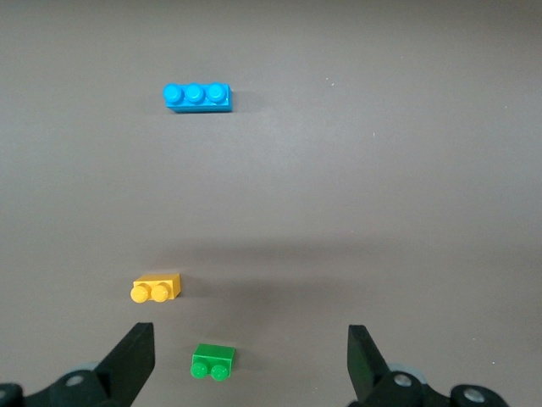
From the fingertips, the distance to the yellow block comes to 373mm.
